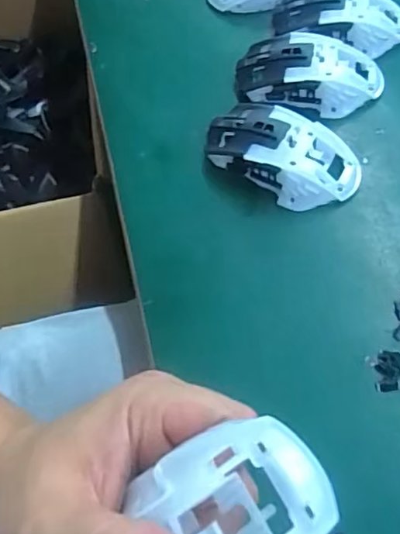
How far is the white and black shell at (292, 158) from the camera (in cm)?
41.7
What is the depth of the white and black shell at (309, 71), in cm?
45.5
